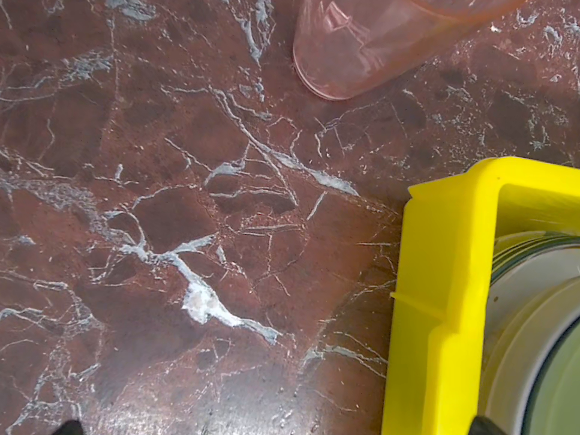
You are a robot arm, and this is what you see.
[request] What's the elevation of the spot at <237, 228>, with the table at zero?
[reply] Its height is 0.0cm.
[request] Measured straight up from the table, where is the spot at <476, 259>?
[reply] Its height is 10.0cm.
